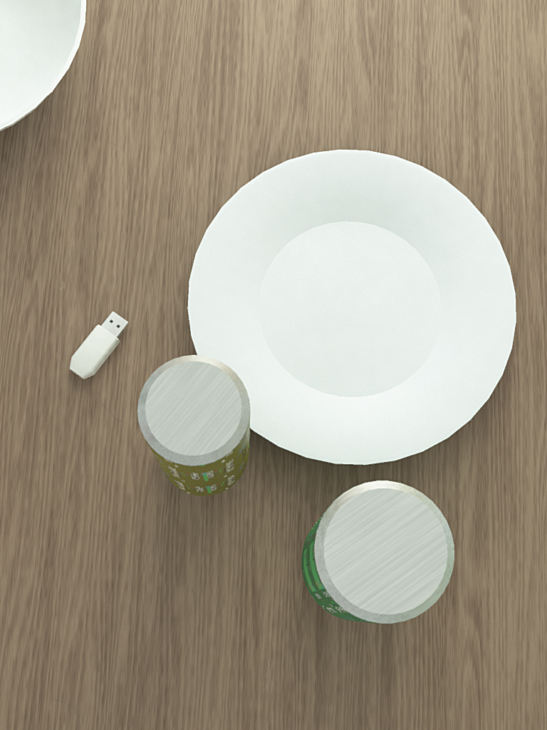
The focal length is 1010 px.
> the depth at the can at pixel x=196, y=423 (mm)?
468 millimetres
> Between the can at pixel x=196, y=423 and the point at x=389, y=515, how far is it (mm)?
100 millimetres
> Nearer to camera: the point at x=389, y=515, or the USB stick at pixel x=97, y=346?
the point at x=389, y=515
> Is the separation between the plate at pixel x=354, y=305 and the camera under 900 millimetres? (yes/no)
yes
> Which sits closer to the camera, the point at x=350, y=600 or the point at x=425, y=443, in this frame?
the point at x=350, y=600
> what is distance of the point at x=538, y=157 to the camera
I need it in mm.
653 millimetres
> the camera and the point at x=453, y=204 less than 300 millimetres apart? (yes/no)
no
> Report the depth value at the point at x=348, y=356. I need it in mm.
613 millimetres
